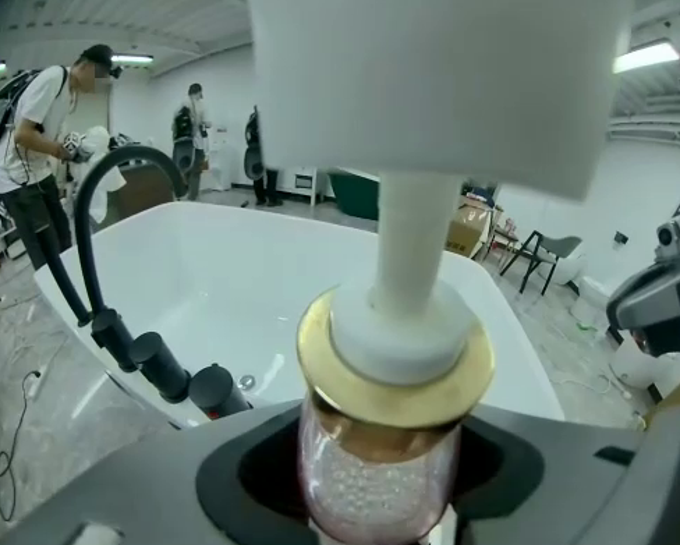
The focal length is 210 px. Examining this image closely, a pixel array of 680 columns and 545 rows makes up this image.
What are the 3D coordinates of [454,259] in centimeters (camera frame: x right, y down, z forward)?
(42.3, -5.4, 71.1)

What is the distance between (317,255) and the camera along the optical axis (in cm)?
82.7

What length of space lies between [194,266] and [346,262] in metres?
0.771

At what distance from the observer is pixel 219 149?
3.293 m

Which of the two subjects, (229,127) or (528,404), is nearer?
(528,404)

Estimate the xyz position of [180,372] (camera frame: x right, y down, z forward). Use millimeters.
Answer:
(-195, 114, 207)

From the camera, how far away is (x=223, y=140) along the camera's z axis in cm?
323.9

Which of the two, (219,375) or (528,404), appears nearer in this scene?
(219,375)

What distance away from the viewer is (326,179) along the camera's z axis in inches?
125.16

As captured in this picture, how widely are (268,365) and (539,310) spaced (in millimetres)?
2478

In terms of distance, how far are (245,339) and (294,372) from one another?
10.45 inches

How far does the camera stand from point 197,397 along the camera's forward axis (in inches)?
5.58

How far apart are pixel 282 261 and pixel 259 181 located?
8.562ft

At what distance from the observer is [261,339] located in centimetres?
85.2

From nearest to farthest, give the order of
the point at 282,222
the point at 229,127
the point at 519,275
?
the point at 282,222 < the point at 519,275 < the point at 229,127

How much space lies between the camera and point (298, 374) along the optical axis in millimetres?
745

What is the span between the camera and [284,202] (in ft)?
10.358

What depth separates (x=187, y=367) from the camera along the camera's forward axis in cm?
68.8

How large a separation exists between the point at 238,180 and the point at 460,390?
4375 mm

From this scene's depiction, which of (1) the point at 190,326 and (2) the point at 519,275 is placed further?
(2) the point at 519,275

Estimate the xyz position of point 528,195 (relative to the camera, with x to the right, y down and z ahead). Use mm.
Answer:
(2890, -1301, 2477)

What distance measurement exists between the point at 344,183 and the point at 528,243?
2.313 metres

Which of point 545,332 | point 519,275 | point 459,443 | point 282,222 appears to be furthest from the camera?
point 519,275
